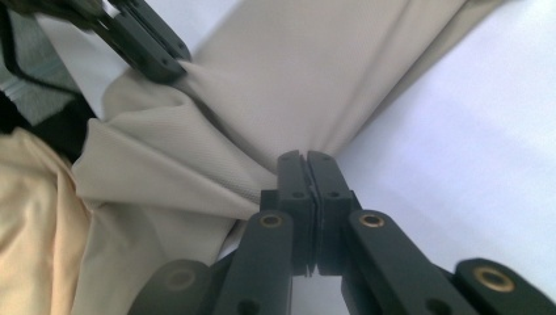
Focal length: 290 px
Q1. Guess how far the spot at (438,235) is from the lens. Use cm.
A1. 13.6 cm

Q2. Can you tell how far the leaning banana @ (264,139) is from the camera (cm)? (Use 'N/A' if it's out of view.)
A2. N/A

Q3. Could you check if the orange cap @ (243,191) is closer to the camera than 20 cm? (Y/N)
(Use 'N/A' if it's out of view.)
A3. N/A

